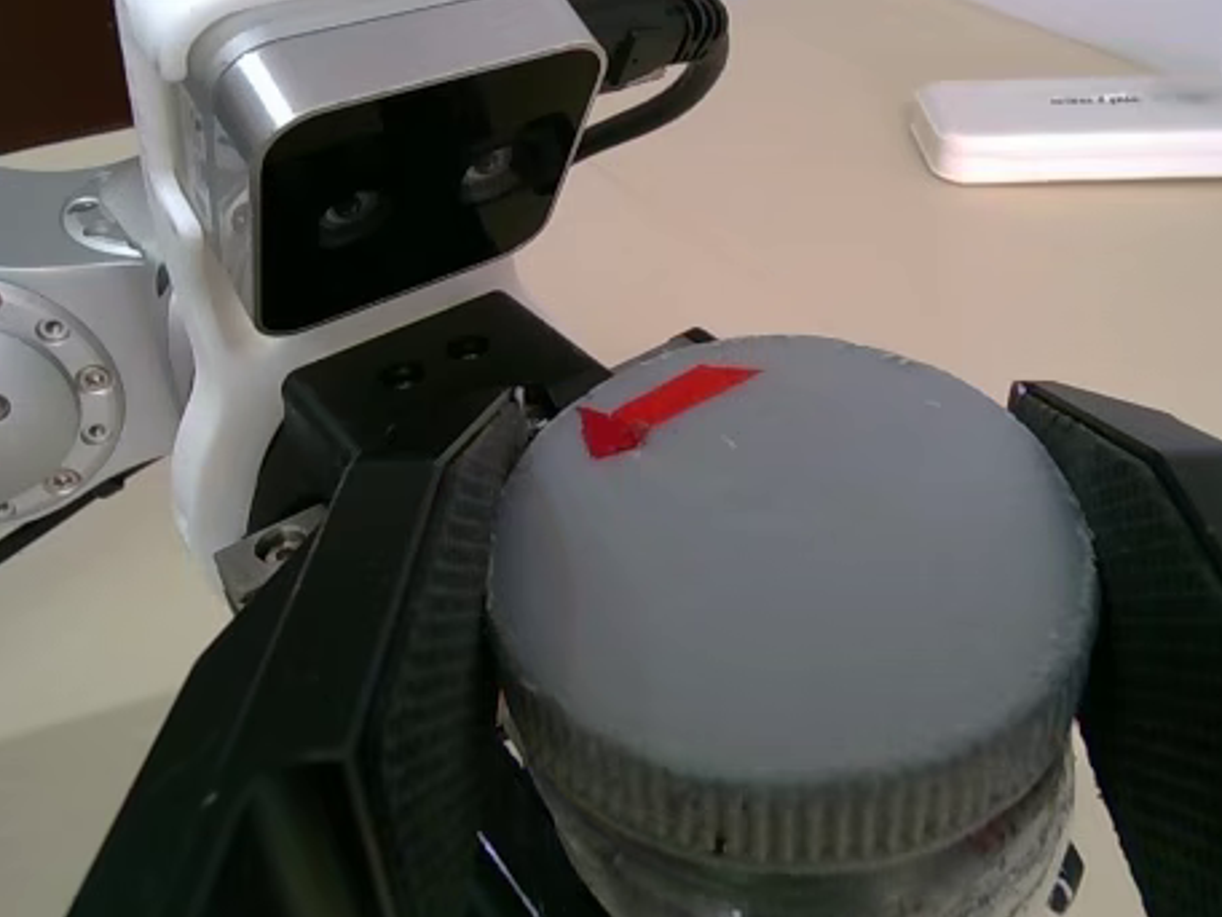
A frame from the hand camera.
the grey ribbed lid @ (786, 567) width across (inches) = 1.8
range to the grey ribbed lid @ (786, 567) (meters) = 0.078
